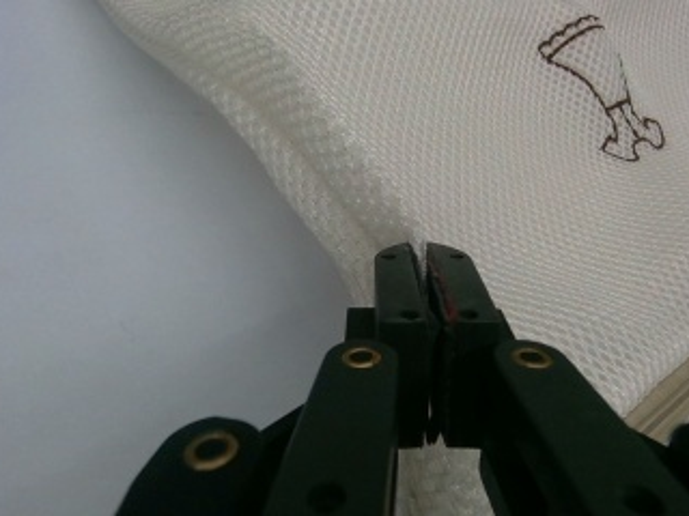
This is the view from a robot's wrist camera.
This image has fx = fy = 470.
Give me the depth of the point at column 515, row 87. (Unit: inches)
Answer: roughly 7.7 inches
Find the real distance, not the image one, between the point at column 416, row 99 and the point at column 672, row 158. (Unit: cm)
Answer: roughly 13.0 centimeters
